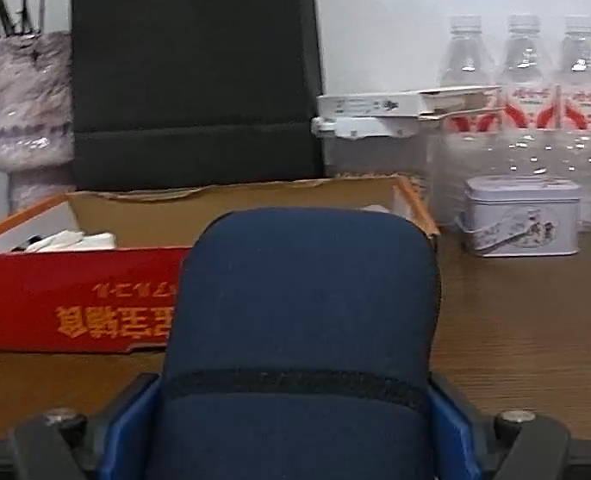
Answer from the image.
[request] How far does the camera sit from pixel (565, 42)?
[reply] ~60.9 cm
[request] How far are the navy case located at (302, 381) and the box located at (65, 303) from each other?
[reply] ~30.2 cm
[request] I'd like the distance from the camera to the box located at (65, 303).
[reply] ~38.6 cm
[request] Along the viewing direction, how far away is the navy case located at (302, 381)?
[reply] ~12.3 cm
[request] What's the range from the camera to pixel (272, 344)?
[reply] ~13.0 cm
